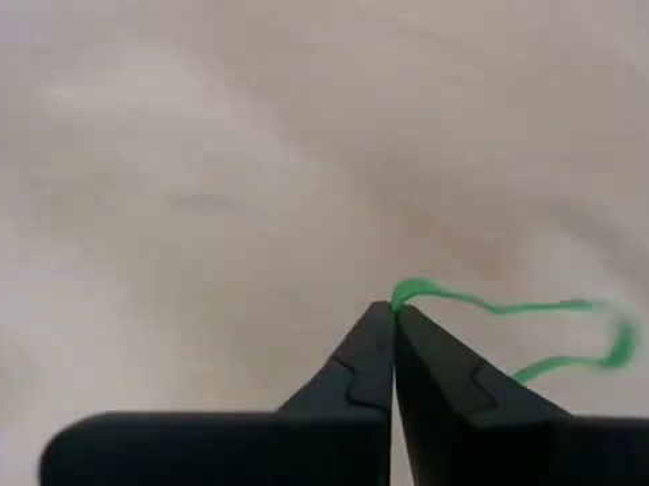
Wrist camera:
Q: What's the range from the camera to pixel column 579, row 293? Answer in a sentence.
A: I'd estimate 16.0 cm.
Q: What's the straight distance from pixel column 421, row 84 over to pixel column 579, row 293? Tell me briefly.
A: Around 9.9 cm, point to point.
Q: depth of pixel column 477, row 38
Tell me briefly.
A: Roughly 15.2 cm.
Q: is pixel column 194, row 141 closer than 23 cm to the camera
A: yes
